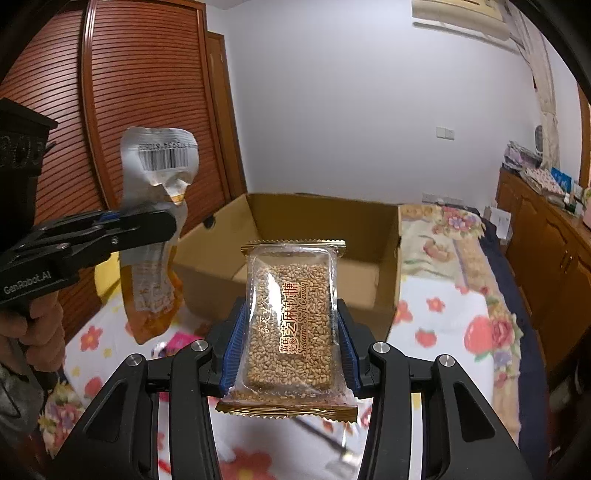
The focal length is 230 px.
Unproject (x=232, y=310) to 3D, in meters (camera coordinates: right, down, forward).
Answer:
(-0.026, 0.030, 0.099)

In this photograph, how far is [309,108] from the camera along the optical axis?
5.677 ft

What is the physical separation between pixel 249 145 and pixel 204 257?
6.857 feet

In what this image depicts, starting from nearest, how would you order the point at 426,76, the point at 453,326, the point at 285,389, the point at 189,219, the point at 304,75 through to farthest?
the point at 285,389 → the point at 453,326 → the point at 189,219 → the point at 426,76 → the point at 304,75

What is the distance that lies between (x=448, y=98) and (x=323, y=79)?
106.5cm

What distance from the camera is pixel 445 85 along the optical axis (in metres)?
1.15

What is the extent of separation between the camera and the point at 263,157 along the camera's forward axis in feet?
7.14

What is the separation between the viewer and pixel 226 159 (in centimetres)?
123.1

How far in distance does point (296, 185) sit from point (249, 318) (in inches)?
86.61

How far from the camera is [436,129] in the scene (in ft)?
4.59

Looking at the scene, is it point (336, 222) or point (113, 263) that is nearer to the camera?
point (336, 222)

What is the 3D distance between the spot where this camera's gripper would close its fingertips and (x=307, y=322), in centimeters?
2.6

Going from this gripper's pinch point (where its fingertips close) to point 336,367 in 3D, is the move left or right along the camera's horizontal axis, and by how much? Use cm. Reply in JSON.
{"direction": "right", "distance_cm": 2.0}

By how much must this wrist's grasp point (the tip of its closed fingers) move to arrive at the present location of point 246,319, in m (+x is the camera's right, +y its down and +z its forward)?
(-0.021, 0.000, -0.025)

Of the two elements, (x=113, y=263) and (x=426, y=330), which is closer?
(x=426, y=330)

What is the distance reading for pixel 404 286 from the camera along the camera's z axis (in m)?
0.35

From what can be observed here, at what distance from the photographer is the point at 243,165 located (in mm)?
2313

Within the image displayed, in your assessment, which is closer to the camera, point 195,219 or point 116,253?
point 116,253

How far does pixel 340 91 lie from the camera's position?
154.5 cm

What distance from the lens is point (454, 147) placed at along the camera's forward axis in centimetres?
140.3

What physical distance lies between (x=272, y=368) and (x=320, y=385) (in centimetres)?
2.3

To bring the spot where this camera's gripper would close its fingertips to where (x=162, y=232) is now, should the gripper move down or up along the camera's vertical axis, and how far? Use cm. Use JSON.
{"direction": "up", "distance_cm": 4.3}

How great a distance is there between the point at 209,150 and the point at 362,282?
1095mm

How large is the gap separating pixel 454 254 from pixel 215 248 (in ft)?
3.04

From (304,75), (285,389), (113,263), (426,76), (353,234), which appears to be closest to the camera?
(285,389)

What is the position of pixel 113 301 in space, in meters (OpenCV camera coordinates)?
(-0.386, 0.125, 0.377)

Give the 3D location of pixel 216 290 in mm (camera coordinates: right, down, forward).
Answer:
(-89, 56, 263)
